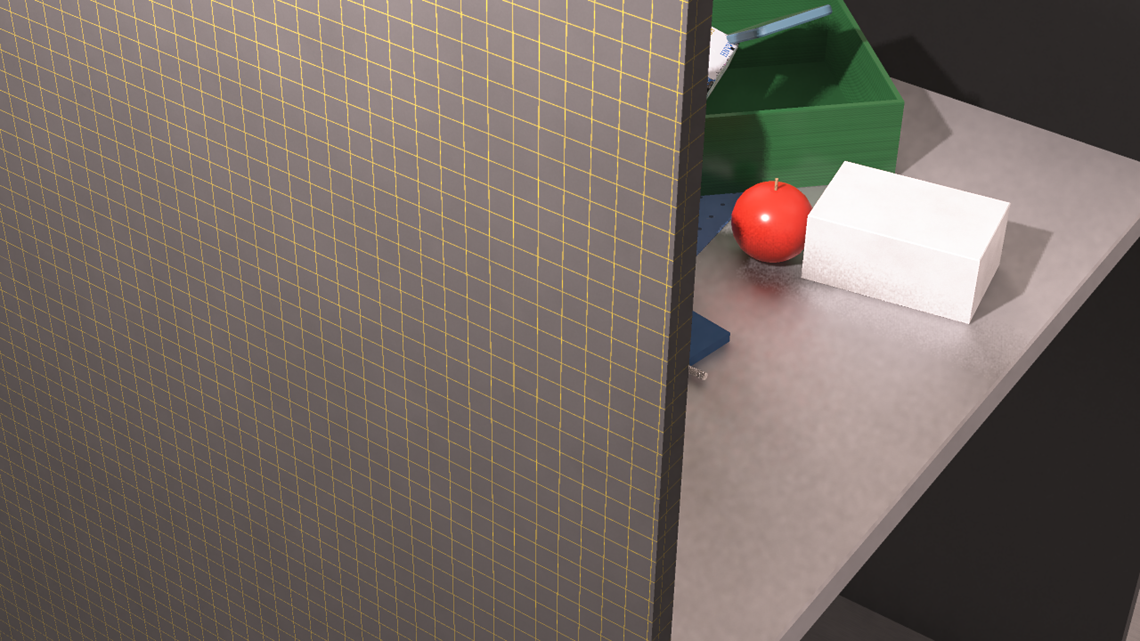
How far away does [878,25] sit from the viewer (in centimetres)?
201.2

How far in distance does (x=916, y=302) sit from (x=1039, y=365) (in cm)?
66.1

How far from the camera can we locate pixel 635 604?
100.9cm

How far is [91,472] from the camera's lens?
1.276m

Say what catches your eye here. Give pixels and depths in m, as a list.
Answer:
- phone (778,24): 1.580 m

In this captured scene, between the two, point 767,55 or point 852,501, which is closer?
point 852,501

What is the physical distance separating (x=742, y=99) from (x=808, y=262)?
26.9 centimetres

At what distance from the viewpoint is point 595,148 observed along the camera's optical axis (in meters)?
0.864

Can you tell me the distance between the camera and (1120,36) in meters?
1.857

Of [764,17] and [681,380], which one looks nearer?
[681,380]

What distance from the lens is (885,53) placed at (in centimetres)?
202.4

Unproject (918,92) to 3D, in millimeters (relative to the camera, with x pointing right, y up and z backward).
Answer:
(313, 205, -1761)

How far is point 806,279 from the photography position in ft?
5.013

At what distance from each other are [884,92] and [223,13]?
0.794 metres

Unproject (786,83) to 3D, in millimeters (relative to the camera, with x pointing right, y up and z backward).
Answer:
(195, 213, -1763)

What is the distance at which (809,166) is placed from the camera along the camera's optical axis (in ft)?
5.318

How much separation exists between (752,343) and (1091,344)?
28.30 inches
